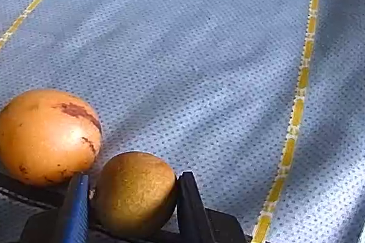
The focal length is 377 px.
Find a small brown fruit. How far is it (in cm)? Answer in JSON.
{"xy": [135, 193], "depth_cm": 11.6}
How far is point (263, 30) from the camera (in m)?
0.18
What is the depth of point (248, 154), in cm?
14.2
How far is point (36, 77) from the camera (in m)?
0.18
